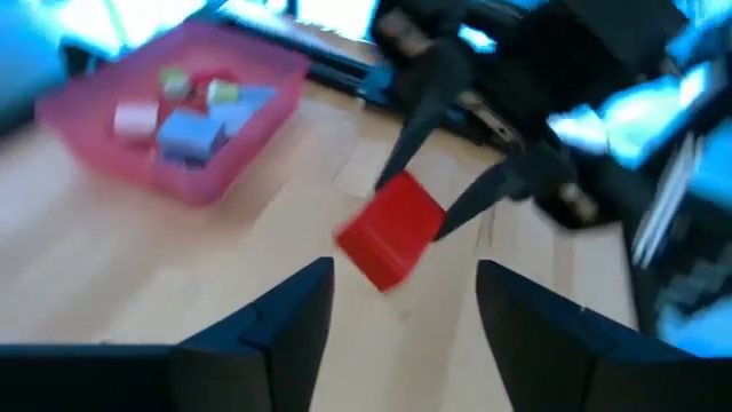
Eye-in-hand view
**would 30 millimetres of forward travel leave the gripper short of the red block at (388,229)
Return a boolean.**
true

